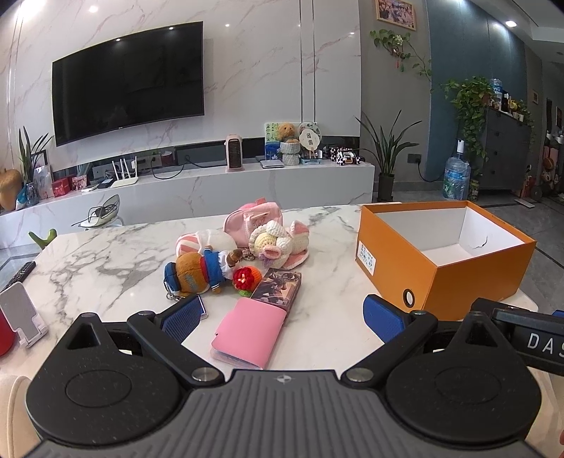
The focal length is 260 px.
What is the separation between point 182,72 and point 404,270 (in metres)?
1.76

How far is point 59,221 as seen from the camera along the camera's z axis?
143.9cm

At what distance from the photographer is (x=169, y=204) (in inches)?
64.02

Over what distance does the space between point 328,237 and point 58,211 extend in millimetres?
1956

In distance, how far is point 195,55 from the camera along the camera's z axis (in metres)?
1.37

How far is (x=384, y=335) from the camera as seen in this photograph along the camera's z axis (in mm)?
117

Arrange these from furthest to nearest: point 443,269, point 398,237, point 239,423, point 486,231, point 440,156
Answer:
point 440,156
point 486,231
point 398,237
point 443,269
point 239,423

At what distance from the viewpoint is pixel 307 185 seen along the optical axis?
5.872 ft

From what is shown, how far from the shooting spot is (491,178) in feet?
6.85

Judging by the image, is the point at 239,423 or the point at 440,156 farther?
the point at 440,156

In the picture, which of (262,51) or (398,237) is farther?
(262,51)

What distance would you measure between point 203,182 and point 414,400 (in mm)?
1706

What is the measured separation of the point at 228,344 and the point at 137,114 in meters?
1.76

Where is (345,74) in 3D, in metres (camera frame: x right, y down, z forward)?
(0.484, -1.248, 1.729)

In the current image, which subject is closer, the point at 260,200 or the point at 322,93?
the point at 260,200

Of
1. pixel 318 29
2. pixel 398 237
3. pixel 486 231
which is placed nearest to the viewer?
pixel 398 237

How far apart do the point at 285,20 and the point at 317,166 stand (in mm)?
1167

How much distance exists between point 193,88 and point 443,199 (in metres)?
2.25

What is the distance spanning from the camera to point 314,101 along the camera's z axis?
1786 millimetres

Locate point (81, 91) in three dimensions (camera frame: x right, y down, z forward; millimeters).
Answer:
(-1440, -1024, 1242)

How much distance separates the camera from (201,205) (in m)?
1.69

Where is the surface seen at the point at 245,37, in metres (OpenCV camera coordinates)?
(-0.272, -1.404, 1.467)

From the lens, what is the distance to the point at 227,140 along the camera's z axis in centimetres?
159.4
